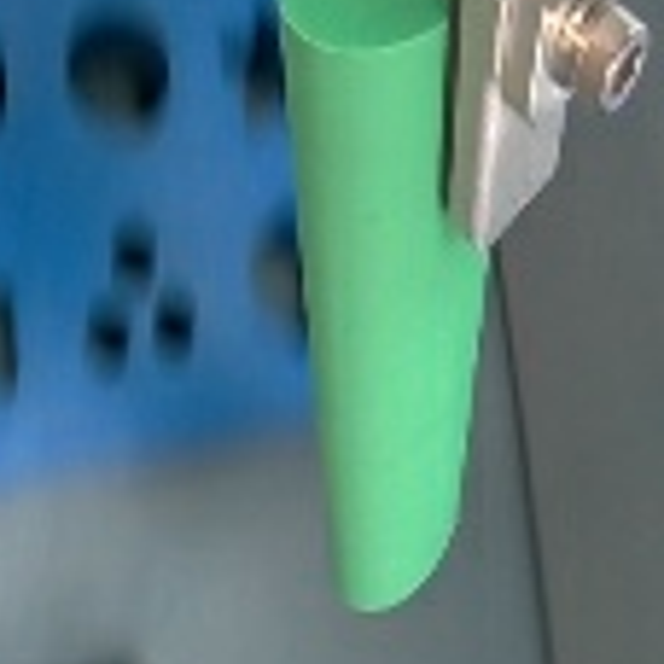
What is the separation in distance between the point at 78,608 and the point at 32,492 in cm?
4.3

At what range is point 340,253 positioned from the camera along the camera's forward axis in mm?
145

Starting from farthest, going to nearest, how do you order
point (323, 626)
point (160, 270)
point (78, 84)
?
point (323, 626) → point (78, 84) → point (160, 270)

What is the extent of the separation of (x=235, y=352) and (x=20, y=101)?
0.113 m

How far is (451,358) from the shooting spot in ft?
0.544

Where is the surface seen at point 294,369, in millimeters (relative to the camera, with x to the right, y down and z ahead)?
(-16, 12, 390)

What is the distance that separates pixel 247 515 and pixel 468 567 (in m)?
0.118

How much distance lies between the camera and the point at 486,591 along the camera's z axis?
0.468 meters

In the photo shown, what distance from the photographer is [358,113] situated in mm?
123

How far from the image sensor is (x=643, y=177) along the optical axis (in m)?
0.443

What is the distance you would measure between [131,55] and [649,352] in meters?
0.270

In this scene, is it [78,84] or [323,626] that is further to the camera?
[323,626]

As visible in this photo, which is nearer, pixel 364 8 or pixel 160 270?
pixel 364 8

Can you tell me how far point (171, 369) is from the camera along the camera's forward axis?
1.221 feet

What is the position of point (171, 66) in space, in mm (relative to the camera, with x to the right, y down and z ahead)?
(-67, -84, 383)

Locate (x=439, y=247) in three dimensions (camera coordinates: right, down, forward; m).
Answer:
(0.017, -0.010, 0.143)

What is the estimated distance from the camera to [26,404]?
35.2 centimetres

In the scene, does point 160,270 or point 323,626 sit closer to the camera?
point 160,270

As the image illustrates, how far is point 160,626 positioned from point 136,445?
3.11 inches

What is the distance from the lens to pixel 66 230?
14.26 inches

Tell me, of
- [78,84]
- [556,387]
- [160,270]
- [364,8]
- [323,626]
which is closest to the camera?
[364,8]

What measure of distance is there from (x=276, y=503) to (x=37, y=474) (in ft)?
0.395

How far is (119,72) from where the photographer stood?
41.8cm
